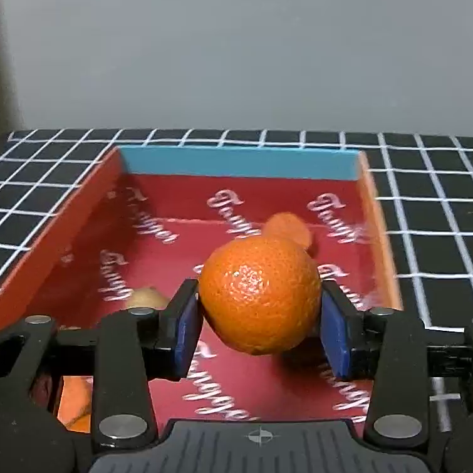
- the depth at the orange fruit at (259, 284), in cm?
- The camera is 12.1cm from the orange fruit at (259, 284).
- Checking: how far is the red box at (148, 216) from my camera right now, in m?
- The red box at (148, 216) sits about 0.325m away.
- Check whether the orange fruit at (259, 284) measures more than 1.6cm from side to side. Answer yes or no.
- Yes.
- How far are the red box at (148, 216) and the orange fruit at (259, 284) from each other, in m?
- roughly 0.219m
